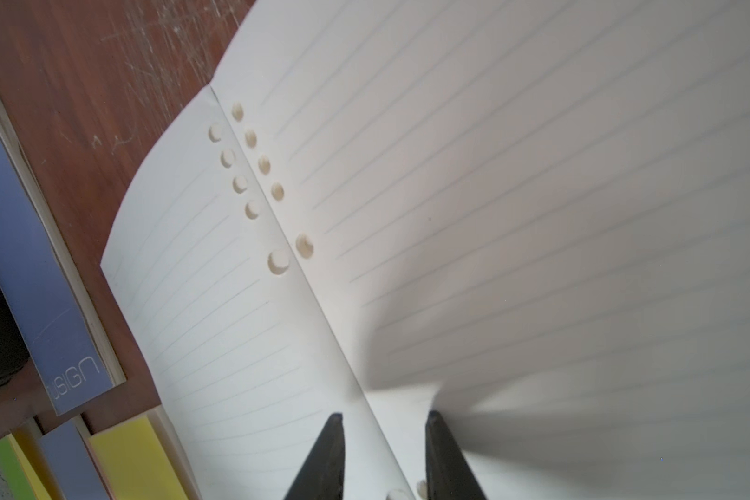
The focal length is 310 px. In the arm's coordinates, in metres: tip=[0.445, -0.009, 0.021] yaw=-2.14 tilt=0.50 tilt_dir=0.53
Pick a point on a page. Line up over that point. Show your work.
Page: at (252, 377)
Spot straight below the gripper: (407, 412)
Offset right in the picture ≈ -0.072 m
Offset up in the picture ≈ -0.008 m, after correcting for the viewing angle (in raw pixels, the point is above the landing spot)
Picture right, in the arm's axes = (cos(yaw), sin(yaw)) = (cos(-2.14), sin(-2.14)) = (-0.539, -0.842)
Picture up, in the arm's axes = (-sin(yaw), cos(yaw)) = (0.842, -0.539)
Move = offset right · picture right + offset up · picture up = -0.072 · (-0.539, -0.842) + (-0.008) · (0.842, -0.539) = (0.032, 0.065) m
Target = tip + move = (0.445, -0.009) + (0.032, 0.065) = (0.477, 0.056) m
Length of the move = √(0.032² + 0.065²) = 0.072 m
Lined up already (within 0.02 m)? 0.072 ≥ 0.02, so no
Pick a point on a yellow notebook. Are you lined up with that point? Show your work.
Yellow notebook: at (150, 496)
Spot straight below the gripper: (407, 412)
Offset right in the picture ≈ -0.191 m
Offset up in the picture ≈ -0.132 m
Picture right, in the arm's axes = (cos(yaw), sin(yaw)) = (cos(-2.14), sin(-2.14)) = (-0.539, -0.842)
Picture up, in the arm's axes = (-sin(yaw), cos(yaw)) = (0.842, -0.539)
Move = offset right · picture right + offset up · picture up = -0.191 · (-0.539, -0.842) + (-0.132) · (0.842, -0.539) = (-0.008, 0.232) m
Target = tip + move = (0.445, -0.009) + (-0.008, 0.232) = (0.437, 0.223) m
Length of the move = √((-0.008)² + 0.232²) = 0.232 m
Lined up (within 0.02 m)? 0.232 ≥ 0.02, so no
